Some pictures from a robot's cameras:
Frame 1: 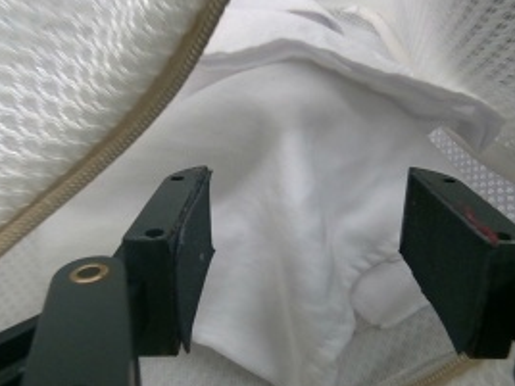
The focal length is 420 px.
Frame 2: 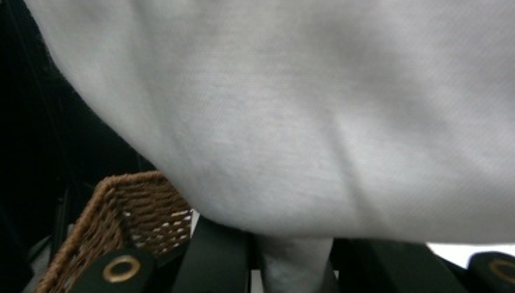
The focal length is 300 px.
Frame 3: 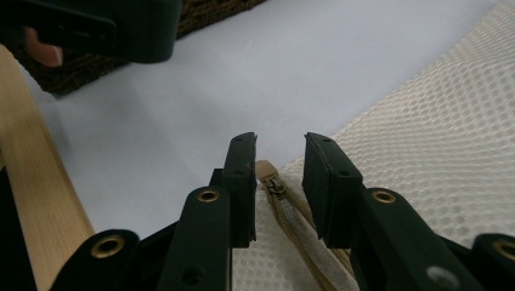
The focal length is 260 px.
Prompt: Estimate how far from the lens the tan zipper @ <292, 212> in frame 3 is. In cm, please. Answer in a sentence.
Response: It's 11.6 cm away.

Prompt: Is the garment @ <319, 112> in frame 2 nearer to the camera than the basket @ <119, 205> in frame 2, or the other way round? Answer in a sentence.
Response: The garment is closest.

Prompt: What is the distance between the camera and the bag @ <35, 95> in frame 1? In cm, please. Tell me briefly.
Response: Roughly 9.1 cm from the viewpoint.

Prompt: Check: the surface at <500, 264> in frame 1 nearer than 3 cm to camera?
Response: No.

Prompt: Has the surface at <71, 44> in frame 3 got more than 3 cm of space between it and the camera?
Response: Yes.

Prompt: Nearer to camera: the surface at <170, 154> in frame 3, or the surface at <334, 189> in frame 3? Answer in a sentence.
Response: The surface at <334, 189> in frame 3 is nearer the lens.

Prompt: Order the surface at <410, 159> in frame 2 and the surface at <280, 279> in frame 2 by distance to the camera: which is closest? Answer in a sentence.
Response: I'd say the surface at <410, 159> in frame 2.

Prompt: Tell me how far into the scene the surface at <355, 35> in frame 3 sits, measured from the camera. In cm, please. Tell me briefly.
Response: About 22.3 cm from the camera.

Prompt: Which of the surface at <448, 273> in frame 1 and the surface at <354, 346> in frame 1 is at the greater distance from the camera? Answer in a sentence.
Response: The surface at <354, 346> in frame 1 is more distant.

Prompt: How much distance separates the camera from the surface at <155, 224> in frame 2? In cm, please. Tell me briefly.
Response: About 34.3 cm.

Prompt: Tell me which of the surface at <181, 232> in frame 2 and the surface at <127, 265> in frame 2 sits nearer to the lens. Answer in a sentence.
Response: The nearer one is the surface at <127, 265> in frame 2.

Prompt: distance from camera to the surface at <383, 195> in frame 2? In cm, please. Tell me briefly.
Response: Close to 5.4 cm.

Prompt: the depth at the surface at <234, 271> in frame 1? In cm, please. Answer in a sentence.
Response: The depth is 17.9 cm.

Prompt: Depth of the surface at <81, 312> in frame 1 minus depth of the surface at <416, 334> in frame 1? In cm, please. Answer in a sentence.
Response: I'd say -11.7 cm.

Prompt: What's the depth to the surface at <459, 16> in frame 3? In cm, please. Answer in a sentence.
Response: It's about 22.8 cm away.

